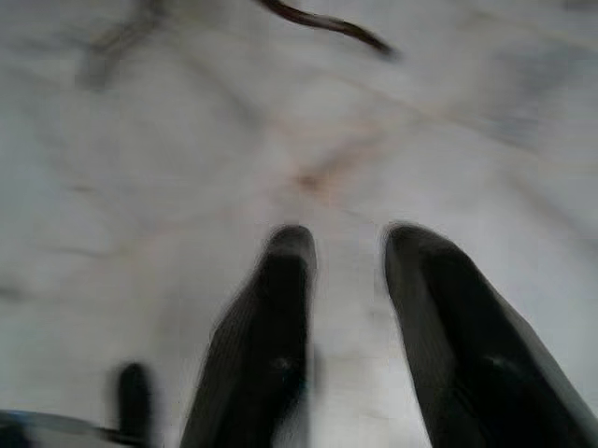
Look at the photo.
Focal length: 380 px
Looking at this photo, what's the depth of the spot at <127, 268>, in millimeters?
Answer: The spot at <127, 268> sits about 769 mm away.
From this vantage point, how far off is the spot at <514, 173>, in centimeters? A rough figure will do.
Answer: About 77 cm from the camera.
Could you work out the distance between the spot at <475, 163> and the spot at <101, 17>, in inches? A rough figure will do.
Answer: I get 36 in.
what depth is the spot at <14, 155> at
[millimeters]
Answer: About 831 mm from the camera.
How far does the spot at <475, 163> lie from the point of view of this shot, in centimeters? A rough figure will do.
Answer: Close to 77 cm.
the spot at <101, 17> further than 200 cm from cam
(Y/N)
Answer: N.
